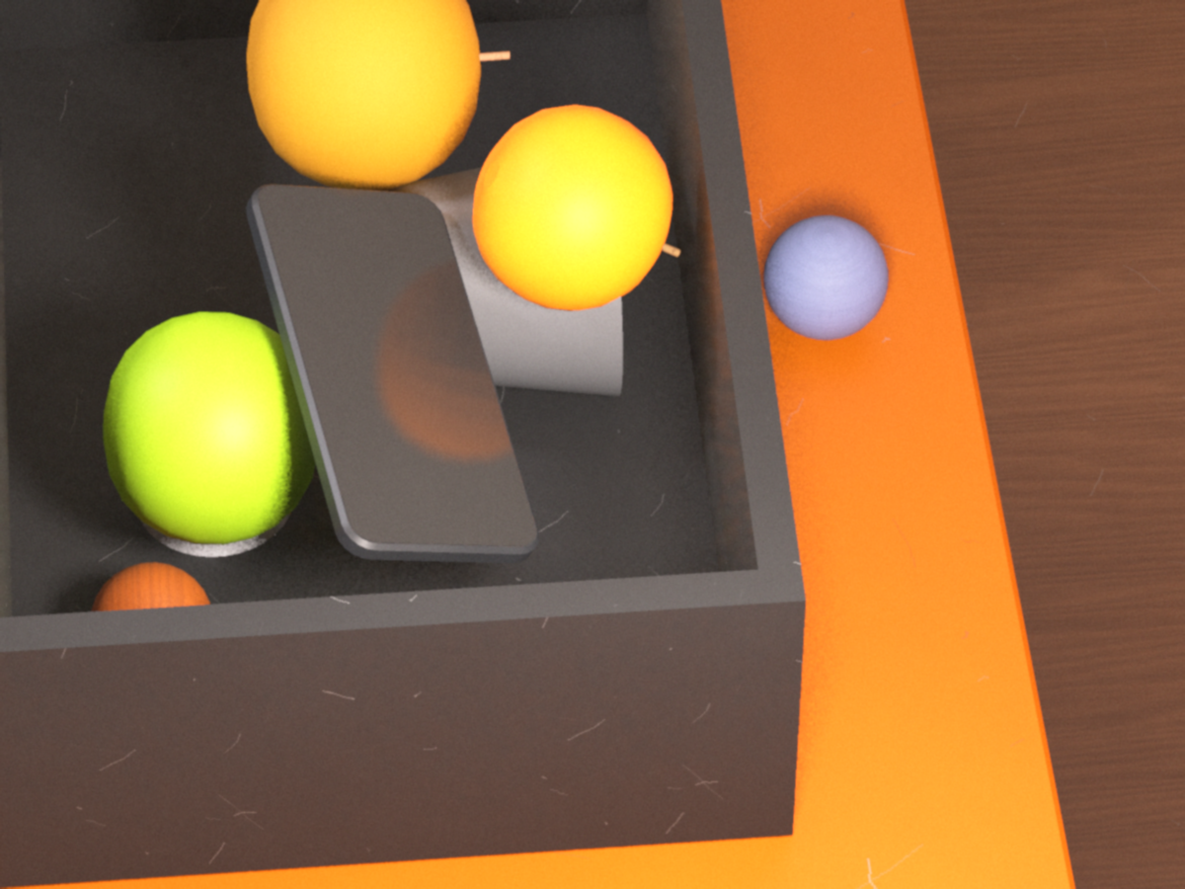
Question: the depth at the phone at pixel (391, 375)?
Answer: 1.79 m

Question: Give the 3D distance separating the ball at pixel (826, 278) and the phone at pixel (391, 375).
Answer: 0.18 m

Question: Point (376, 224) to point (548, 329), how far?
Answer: 0.07 m

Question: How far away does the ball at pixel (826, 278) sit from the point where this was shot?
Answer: 1.89 m

